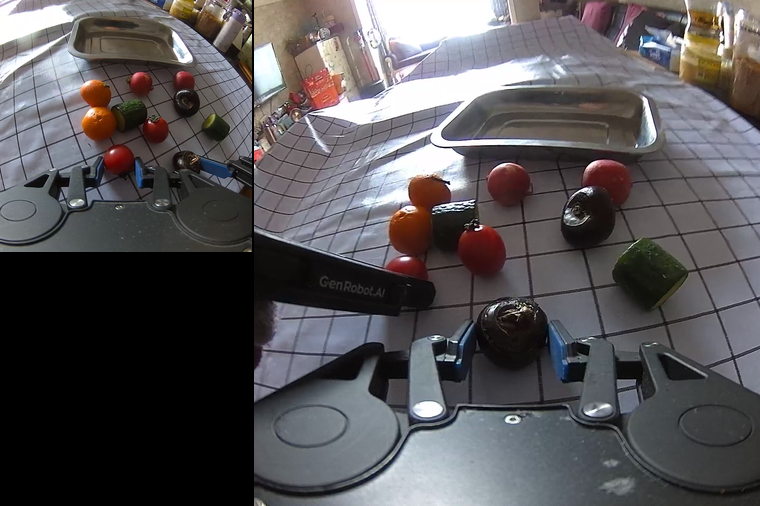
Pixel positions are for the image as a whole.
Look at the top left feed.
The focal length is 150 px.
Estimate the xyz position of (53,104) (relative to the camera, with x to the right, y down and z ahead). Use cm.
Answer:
(-10.4, -3.1, 18.8)

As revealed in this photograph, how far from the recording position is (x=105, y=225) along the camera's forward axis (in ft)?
0.15

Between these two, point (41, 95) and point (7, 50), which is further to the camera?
point (7, 50)

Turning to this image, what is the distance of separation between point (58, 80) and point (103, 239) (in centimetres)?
22.7

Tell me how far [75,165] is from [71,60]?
18.6cm

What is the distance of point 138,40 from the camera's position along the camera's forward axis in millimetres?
296

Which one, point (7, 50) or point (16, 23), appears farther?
point (16, 23)

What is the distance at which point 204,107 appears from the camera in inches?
9.38

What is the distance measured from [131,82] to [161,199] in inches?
6.55

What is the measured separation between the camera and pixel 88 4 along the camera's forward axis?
35.3 cm

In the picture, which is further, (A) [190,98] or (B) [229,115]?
(B) [229,115]

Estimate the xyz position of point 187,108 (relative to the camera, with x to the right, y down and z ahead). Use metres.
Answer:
(0.091, -0.025, 0.200)

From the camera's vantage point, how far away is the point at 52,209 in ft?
0.17

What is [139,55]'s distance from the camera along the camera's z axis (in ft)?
0.89

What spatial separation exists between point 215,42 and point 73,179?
0.59 metres

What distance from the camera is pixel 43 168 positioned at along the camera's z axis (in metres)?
0.15

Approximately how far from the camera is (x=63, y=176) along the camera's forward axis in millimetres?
90
